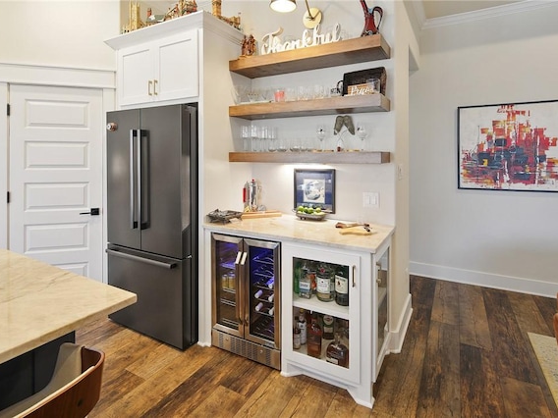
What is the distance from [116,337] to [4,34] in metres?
2.86

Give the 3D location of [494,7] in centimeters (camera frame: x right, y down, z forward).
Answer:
(229, -215, 361)

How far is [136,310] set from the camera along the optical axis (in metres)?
2.87

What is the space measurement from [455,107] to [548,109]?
0.88 m

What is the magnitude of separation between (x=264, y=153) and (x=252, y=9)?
1365mm

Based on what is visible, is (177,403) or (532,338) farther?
(532,338)

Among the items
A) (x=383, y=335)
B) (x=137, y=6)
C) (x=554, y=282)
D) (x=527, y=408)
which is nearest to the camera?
(x=527, y=408)

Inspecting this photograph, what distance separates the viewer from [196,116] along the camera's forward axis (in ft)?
8.66

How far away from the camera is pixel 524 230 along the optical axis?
12.1 feet

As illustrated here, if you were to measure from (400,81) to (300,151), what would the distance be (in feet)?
3.09

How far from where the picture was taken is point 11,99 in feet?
10.2

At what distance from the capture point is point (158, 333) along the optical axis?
2.73m

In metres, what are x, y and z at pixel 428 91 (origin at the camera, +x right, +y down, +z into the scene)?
(1.80, -1.41, 4.09)

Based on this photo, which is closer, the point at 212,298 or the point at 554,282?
the point at 212,298

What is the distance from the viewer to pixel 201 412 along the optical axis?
1970 mm

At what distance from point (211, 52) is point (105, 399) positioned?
98.8 inches

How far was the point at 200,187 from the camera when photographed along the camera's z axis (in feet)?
8.73

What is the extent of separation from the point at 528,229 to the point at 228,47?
359cm

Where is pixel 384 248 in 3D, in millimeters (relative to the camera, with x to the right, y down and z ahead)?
(708, 266, 2283)

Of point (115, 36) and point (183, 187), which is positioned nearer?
point (183, 187)

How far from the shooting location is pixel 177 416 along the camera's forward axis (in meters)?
1.94

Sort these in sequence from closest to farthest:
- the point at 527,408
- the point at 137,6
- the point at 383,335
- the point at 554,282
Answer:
1. the point at 527,408
2. the point at 383,335
3. the point at 137,6
4. the point at 554,282

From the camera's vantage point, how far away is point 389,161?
2500mm
